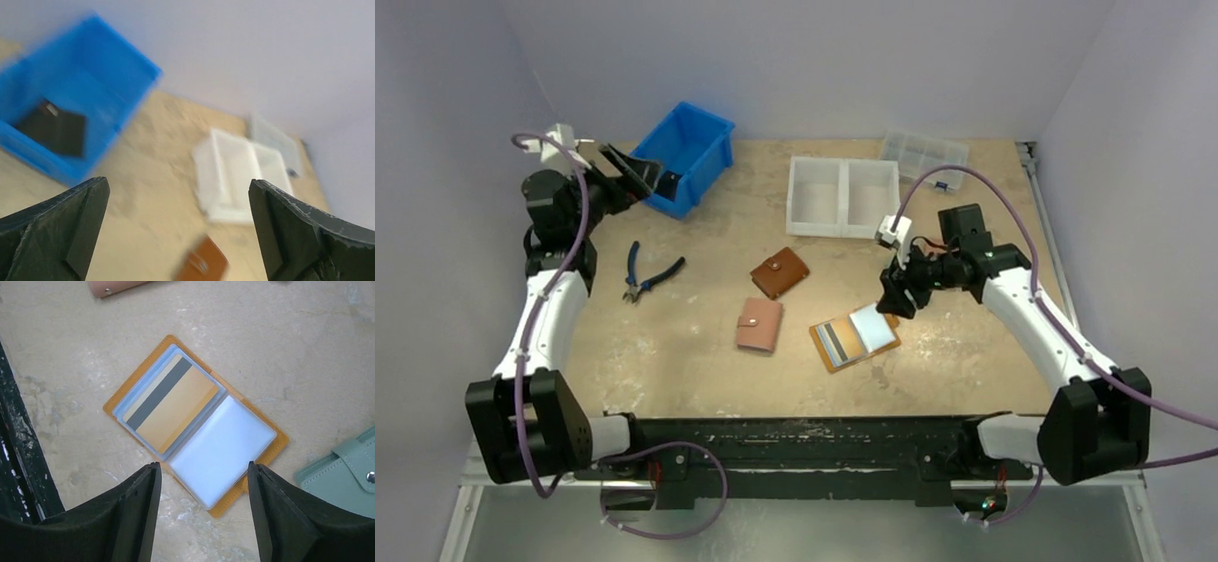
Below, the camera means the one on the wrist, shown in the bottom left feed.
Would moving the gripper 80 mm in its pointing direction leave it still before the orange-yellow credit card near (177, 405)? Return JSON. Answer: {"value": true}
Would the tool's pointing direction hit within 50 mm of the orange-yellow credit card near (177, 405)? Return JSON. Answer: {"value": false}
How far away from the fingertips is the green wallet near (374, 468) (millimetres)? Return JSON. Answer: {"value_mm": 166}
